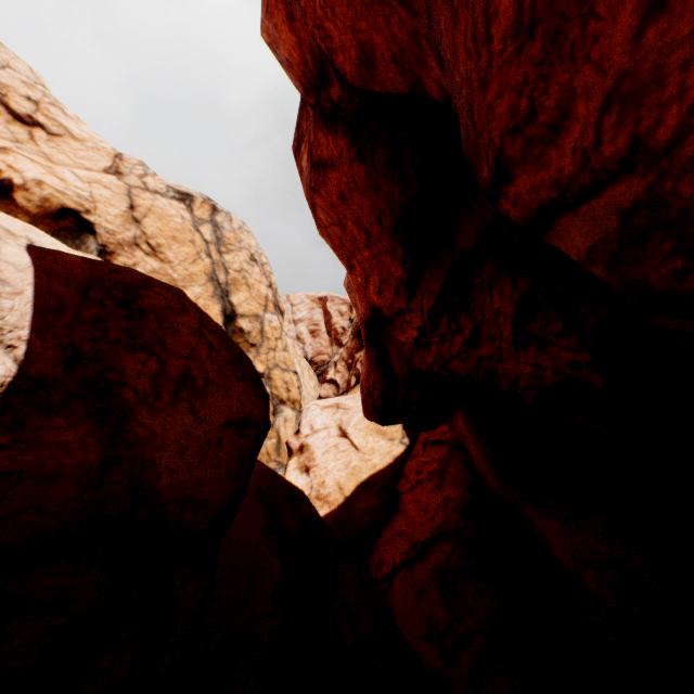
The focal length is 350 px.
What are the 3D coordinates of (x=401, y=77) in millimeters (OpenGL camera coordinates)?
(531, 2612, -3363)

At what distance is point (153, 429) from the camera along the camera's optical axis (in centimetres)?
374

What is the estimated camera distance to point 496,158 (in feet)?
7.56

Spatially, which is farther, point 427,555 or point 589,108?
point 427,555

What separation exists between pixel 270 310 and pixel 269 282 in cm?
325

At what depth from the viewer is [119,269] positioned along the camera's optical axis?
3.96 m

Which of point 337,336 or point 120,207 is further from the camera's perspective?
point 337,336

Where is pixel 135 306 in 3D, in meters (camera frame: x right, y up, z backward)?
(-2.42, 0.46, -3.96)

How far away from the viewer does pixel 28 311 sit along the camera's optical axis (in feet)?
10.8

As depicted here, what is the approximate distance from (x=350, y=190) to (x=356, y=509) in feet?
51.6

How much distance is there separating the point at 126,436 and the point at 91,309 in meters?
1.38

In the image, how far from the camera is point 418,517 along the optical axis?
614 inches

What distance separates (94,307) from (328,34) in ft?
11.8

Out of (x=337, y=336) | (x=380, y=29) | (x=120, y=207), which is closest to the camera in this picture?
(x=380, y=29)

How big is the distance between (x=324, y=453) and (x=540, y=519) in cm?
1056

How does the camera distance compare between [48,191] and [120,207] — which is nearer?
[48,191]

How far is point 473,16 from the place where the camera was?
200 cm

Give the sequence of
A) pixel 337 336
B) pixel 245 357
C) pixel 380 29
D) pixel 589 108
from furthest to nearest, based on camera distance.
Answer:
1. pixel 337 336
2. pixel 245 357
3. pixel 380 29
4. pixel 589 108

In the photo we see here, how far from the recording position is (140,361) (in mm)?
3865

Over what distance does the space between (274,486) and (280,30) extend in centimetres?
752

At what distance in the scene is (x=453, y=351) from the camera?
7.23m

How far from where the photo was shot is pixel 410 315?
778cm

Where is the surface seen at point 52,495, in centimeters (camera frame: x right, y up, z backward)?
(-259, -130, -305)
